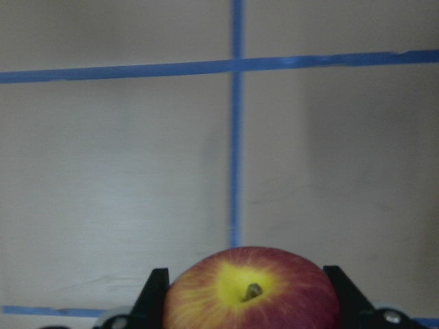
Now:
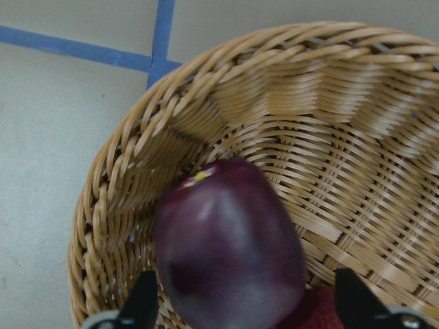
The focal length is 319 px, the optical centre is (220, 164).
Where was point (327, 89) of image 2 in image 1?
out of view
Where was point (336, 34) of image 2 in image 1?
out of view
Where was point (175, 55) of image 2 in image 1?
out of view
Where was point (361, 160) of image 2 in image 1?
out of view
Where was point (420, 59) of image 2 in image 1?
out of view
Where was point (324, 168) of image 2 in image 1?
out of view
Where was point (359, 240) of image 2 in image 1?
out of view
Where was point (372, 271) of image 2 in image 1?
out of view
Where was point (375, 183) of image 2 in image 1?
out of view
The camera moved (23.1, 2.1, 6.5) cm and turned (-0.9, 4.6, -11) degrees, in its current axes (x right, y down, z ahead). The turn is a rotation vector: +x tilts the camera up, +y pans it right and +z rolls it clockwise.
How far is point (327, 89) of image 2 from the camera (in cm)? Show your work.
In image 1: out of view, so can't triangulate
Estimated depth ≈ 17.1 cm
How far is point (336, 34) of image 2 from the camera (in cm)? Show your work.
In image 1: out of view, so can't triangulate
Estimated depth ≈ 13.8 cm
